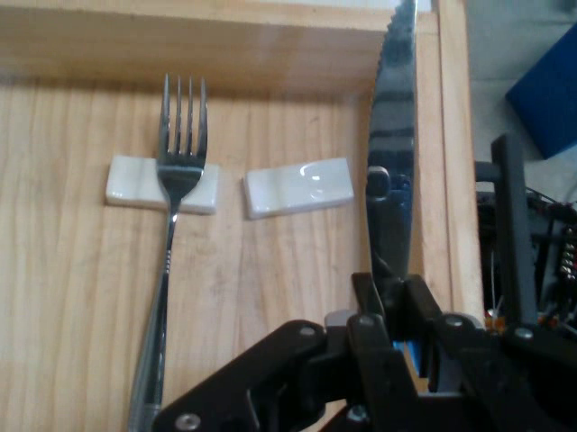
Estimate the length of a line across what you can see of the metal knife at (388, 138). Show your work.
Physical size ≈ 1.4 cm
Edge pixels: (369, 138), (414, 140)
Size in the image = √((414 − 369)² + (140 − 138)²) = 45 px
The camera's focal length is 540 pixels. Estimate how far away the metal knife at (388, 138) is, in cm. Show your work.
Distance = focal length × physical size / size in the image = 540 × 1.4 / 45 = 16.8 cm
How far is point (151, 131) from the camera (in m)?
0.395
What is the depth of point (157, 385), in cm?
34.9
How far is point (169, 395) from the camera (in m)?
0.355
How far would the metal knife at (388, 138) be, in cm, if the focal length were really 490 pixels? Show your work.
Distance = focal length × physical size / size in the image = 490 × 1.4 / 45 = 15.2 cm
